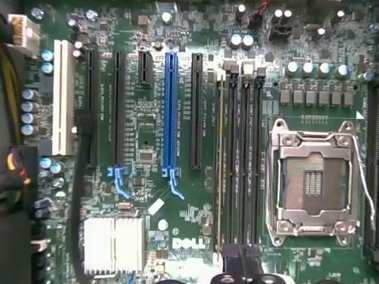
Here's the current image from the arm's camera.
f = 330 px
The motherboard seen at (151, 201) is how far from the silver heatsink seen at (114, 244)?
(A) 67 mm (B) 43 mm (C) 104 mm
B
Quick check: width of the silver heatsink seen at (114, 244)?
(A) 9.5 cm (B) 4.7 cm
B
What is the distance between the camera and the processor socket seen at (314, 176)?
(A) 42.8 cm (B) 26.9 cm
B
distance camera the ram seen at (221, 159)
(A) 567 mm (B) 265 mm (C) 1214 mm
B
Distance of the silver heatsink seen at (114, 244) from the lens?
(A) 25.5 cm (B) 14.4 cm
A
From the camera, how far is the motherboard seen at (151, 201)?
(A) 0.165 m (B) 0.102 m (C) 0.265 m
C
